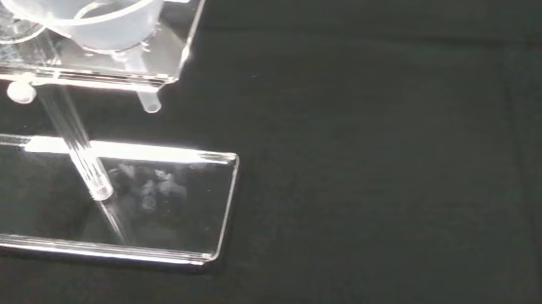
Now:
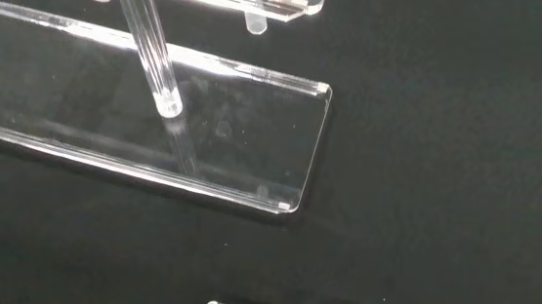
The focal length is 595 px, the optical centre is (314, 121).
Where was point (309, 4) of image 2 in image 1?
[168, 76]
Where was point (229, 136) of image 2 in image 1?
[155, 208]
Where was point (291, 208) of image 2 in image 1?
[212, 256]
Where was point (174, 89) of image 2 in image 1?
[102, 174]
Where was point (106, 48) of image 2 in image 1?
[44, 153]
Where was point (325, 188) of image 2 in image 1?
[240, 237]
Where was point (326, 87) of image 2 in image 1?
[234, 155]
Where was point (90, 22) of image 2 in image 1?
[30, 135]
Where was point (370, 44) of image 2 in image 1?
[268, 117]
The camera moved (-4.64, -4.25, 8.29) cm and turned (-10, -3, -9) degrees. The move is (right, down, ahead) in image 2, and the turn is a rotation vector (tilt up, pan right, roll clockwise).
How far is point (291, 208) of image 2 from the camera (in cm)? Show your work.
Same point in image 1: (212, 256)
Lens distortion: small
Corrected for the turn = (212, 256) rotated by (10, 3, 9) degrees = (234, 135)
Disparity in y = 135 - 208 = -73 px
Pixels from centre = 135 - 121 = 14 px
Depth = (focal length * move down - pixels from centre * move ahead) / disparity = (595 * (-4.25) - 14 * 8.29) / (-73) = (-2528.75 - 116.06) / (-73) = -2644.81 / (-73) = 36.2 cm
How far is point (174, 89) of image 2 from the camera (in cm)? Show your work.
Same point in image 1: (102, 174)
Lens distortion: small
Corrected for the turn = (102, 174) rotated by (10, 3, 9) degrees = (138, 39)
Disparity in y = 39 - 89 = -50 px
Pixels from centre = 39 - 121 = -82 px
Depth = (focal length * move down - pixels from centre * move ahead) / disparity = (595 * (-4.25) - (-82) * 8.29) / (-50) = (-2528.75 - (-679.78)) / (-50) = -1848.97 / (-50) = 37.0 cm
